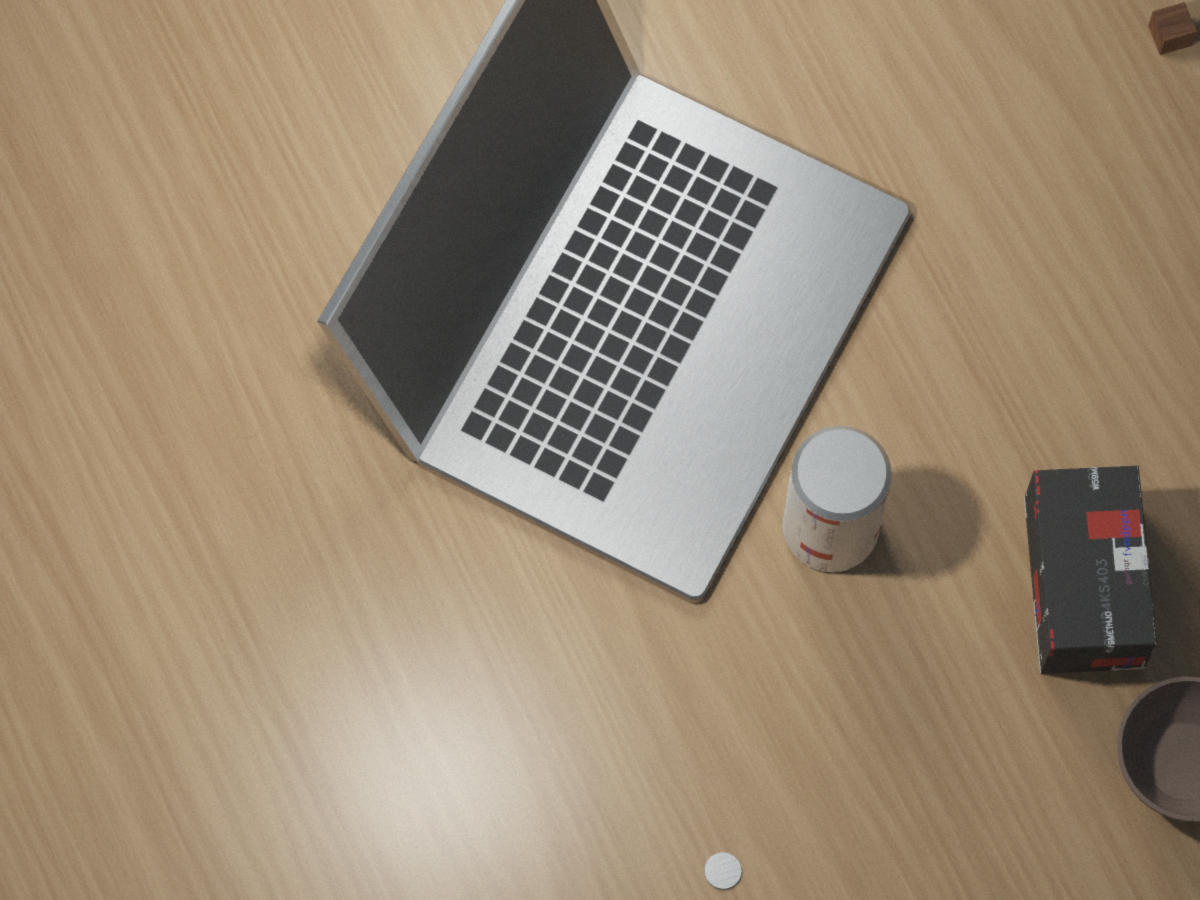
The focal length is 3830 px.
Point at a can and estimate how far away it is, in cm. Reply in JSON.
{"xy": [836, 498], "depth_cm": 250.5}
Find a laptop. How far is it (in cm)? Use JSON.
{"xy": [605, 296], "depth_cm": 266.7}
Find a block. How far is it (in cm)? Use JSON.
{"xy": [1172, 28], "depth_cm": 272.2}
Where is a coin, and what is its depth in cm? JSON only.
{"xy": [722, 870], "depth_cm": 254.6}
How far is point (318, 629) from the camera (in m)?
2.601
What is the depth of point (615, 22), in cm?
266.3
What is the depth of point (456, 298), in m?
2.595
